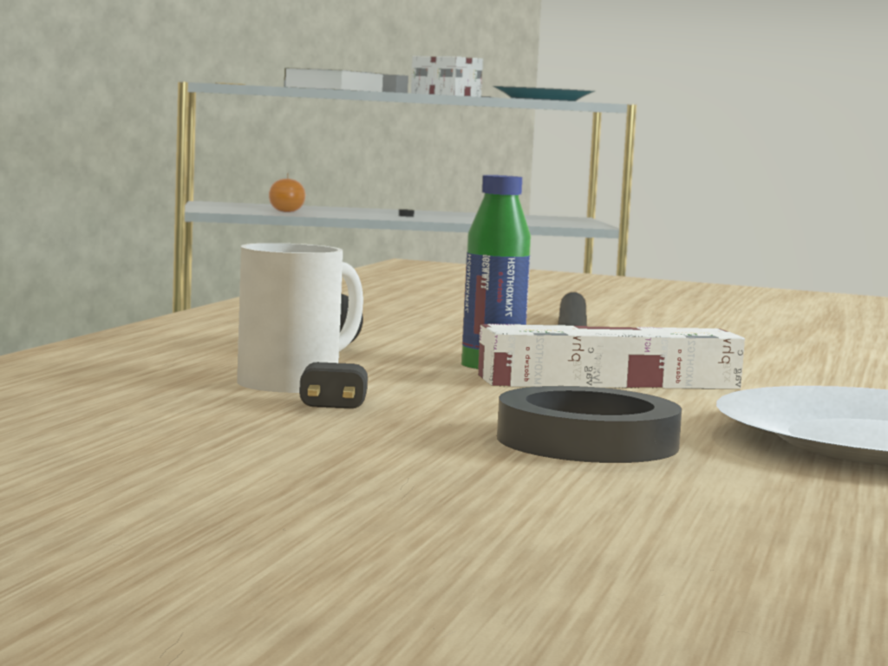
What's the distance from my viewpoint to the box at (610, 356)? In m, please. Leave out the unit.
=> 1.108
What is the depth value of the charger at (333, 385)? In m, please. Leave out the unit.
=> 0.987
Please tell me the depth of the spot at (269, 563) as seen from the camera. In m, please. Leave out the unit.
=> 0.654
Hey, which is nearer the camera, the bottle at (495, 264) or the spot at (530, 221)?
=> bottle at (495, 264)
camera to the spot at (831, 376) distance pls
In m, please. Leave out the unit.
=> 1.211
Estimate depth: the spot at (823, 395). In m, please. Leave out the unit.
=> 1.047
